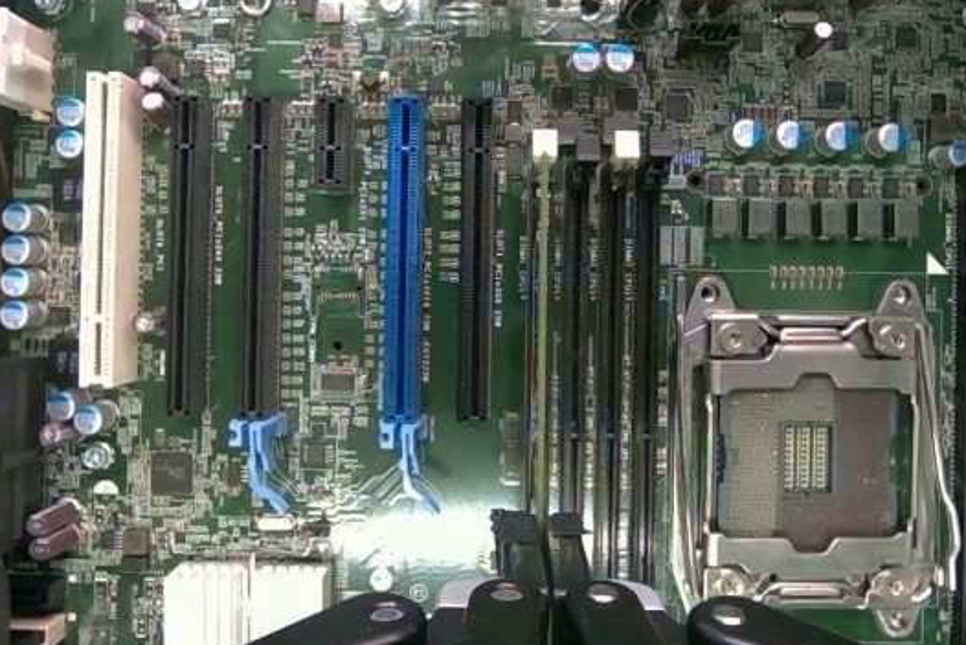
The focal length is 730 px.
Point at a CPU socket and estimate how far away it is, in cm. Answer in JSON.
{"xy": [821, 506], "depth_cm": 20.6}
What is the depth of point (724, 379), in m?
0.203
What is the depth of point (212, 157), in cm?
20.9
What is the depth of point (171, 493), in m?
0.208
